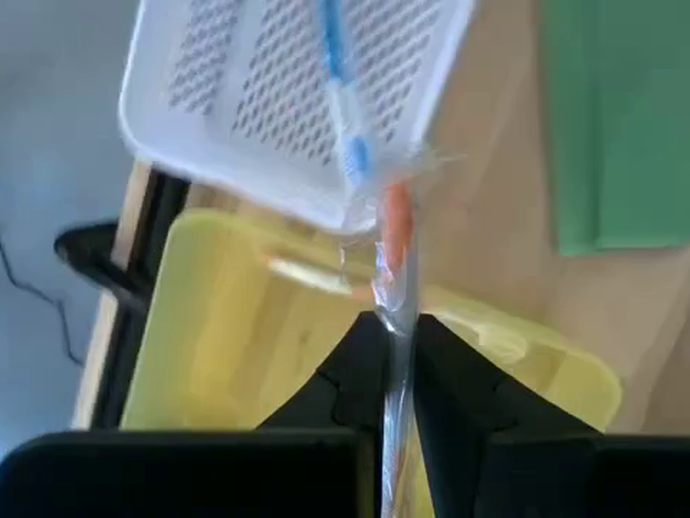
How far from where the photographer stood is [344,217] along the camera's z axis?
0.220 metres

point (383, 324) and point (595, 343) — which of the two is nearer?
point (383, 324)

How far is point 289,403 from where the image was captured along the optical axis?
0.067m

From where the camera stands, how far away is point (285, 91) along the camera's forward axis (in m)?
0.295

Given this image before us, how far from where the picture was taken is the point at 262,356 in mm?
328

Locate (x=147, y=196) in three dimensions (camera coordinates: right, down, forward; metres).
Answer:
(-0.130, -0.041, 0.310)

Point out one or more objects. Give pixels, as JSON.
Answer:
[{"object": "wrapped orange toothbrush", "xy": [394, 248]}]

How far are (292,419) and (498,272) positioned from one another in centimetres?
25.2

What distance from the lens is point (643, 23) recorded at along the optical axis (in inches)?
9.74

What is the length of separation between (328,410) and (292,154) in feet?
0.823

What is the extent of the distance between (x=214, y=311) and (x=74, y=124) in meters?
1.192

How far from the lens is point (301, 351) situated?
12.61 inches

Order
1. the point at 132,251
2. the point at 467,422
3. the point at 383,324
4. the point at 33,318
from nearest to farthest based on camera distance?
the point at 467,422
the point at 383,324
the point at 132,251
the point at 33,318

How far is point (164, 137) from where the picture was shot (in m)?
0.252

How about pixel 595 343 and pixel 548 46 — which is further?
pixel 595 343

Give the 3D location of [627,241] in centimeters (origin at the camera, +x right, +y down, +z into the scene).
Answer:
(16.6, -1.1, 26.8)

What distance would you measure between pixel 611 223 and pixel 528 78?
98 mm

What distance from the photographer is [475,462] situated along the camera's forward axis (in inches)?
2.37
